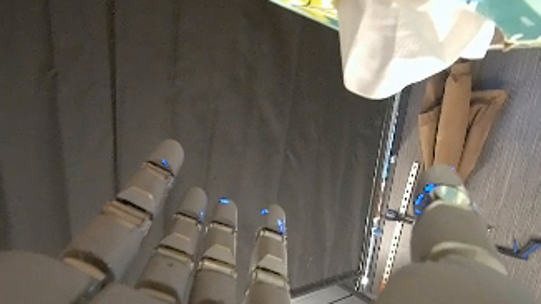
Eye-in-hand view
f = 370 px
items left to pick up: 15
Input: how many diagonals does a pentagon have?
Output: five diagonals
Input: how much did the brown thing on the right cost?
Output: i can't tell what it cost from a photo.
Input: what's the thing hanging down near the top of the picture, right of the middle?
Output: it's a piece of white, soft-looking material that looks like cloth or tissue.
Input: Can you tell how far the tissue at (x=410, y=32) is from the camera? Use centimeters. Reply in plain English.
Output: Roughly 17.0 centimeters from the viewpoint.
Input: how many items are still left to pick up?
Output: there are 15 items left to pick up.
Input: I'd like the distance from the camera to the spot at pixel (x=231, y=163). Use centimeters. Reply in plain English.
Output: About 81.4 centimeters.
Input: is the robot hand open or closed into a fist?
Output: open, fingers spread
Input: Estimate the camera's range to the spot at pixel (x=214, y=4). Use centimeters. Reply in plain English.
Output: Roughly 74.7 centimeters from the viewpoint.
